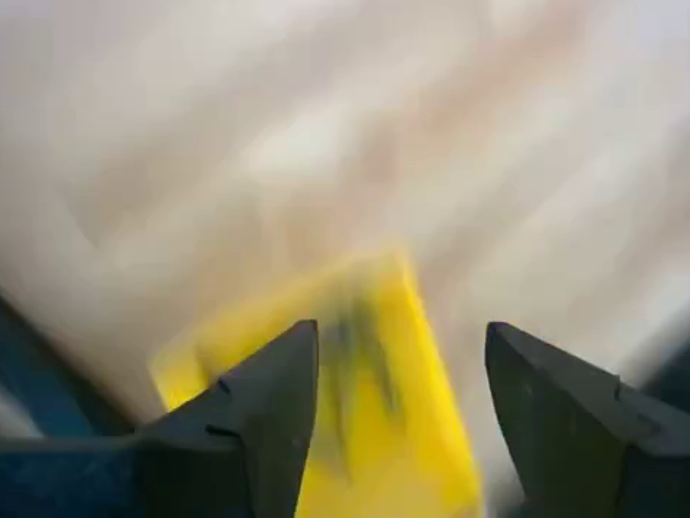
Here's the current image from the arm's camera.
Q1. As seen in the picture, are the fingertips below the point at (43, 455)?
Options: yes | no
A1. no

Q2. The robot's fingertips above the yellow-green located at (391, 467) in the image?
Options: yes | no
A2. yes

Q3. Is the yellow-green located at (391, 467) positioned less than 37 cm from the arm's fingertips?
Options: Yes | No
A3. Yes

